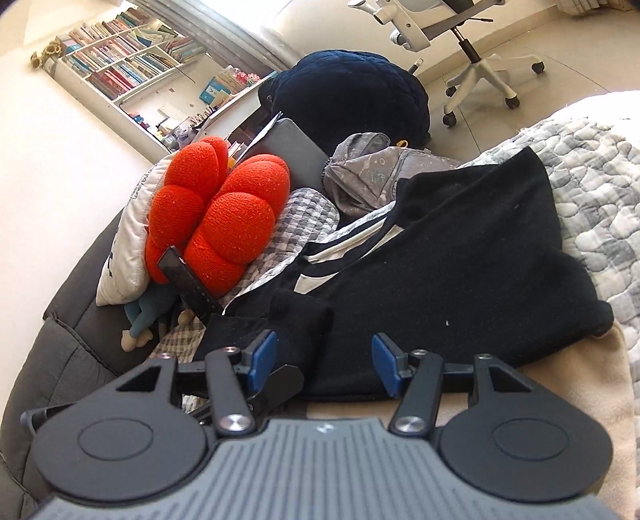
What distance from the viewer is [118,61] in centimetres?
109.9

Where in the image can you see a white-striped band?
(352, 256)

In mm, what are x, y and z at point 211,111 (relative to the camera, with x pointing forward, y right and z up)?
(1593, -699, 968)

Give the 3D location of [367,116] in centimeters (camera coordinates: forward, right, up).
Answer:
(92.1, 15.3, 51.0)

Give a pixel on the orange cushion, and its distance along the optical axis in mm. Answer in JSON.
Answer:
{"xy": [216, 216], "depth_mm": 496}

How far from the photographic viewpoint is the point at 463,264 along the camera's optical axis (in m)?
0.162

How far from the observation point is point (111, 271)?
24.46 inches

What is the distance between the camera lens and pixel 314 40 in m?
1.560

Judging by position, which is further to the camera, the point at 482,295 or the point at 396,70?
the point at 396,70

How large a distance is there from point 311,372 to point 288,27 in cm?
212.0

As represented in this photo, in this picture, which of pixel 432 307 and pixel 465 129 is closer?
pixel 432 307

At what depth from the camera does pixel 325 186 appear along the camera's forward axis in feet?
2.396

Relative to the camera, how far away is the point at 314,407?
0.201 metres

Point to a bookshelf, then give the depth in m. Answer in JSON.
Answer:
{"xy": [128, 55], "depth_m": 1.156}

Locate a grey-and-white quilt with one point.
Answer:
(591, 168)

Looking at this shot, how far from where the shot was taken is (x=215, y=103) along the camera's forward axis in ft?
5.449

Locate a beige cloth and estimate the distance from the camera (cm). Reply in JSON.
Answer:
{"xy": [560, 384], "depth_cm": 9.0}

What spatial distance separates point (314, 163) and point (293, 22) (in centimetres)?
152.1

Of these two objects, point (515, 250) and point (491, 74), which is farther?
point (491, 74)

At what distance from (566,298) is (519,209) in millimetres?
65

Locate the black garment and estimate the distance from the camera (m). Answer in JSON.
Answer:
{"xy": [459, 256], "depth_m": 0.167}

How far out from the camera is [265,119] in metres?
1.731

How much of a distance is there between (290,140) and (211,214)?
0.347 m
